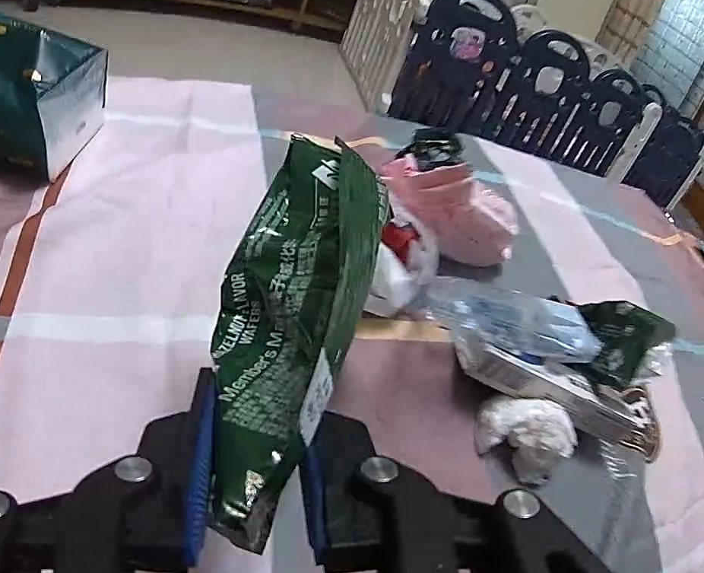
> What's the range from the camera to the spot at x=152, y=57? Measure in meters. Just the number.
1.438
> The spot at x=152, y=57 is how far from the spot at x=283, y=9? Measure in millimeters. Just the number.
777
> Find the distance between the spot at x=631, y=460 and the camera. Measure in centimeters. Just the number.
27.4
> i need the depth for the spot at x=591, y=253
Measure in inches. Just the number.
17.8
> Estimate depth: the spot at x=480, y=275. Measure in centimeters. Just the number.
34.5
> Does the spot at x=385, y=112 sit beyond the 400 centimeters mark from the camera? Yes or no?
No
